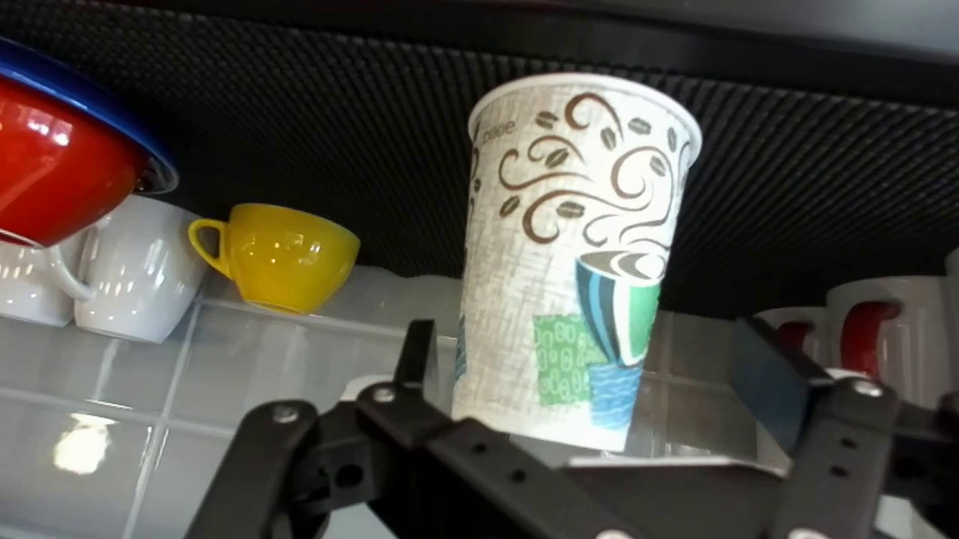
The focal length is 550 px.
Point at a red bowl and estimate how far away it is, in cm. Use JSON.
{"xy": [60, 172], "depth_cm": 23.7}
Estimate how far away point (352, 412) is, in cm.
11.5
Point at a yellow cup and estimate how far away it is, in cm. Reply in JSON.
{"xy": [292, 259], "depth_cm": 38.3}
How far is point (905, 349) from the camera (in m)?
0.266
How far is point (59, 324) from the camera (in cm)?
43.6
